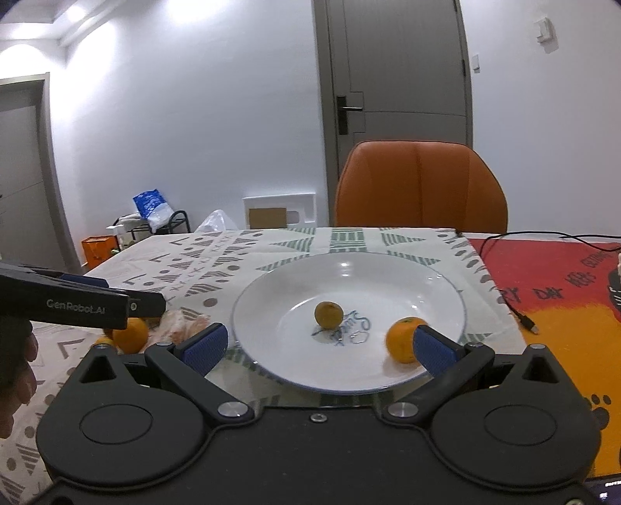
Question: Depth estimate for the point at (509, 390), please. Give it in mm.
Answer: ~55 mm

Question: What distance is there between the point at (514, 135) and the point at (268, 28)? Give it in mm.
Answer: ~1467 mm

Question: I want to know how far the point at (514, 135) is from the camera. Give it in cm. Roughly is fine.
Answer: ~95 cm

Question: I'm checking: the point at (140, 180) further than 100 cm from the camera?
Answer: Yep

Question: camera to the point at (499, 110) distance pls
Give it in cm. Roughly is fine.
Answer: ~105 cm

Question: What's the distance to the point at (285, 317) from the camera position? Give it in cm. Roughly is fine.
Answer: ~28 cm

